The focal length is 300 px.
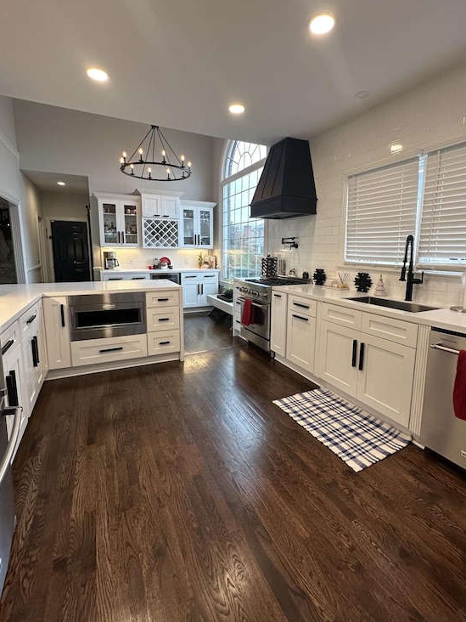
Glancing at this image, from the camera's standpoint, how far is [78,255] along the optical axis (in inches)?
307

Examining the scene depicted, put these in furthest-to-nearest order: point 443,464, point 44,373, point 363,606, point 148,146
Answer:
point 148,146
point 44,373
point 443,464
point 363,606

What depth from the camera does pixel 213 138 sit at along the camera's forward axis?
6537 mm

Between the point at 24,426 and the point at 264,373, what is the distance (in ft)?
7.09

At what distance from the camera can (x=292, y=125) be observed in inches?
130

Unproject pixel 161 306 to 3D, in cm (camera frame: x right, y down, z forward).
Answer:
(-82, -7, 351)

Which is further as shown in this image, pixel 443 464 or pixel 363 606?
pixel 443 464

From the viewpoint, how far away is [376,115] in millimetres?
2810

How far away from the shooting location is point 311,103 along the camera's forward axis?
109 inches

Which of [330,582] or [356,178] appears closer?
[330,582]

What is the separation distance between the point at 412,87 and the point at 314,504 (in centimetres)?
328

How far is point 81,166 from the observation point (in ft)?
18.7

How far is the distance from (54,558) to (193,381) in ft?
6.01

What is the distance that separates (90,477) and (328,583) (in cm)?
140

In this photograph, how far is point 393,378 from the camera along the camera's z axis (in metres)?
2.22

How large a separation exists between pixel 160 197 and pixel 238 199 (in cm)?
156

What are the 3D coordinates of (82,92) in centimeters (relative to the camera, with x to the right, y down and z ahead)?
(-138, -201, 266)

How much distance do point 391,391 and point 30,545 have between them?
2.29 m

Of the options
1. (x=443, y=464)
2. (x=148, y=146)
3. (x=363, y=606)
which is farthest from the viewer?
(x=148, y=146)

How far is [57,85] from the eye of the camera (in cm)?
256

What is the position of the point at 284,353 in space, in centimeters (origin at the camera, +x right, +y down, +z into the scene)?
(60, 48, 349)

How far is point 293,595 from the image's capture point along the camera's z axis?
1274mm

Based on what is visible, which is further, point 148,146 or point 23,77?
point 148,146
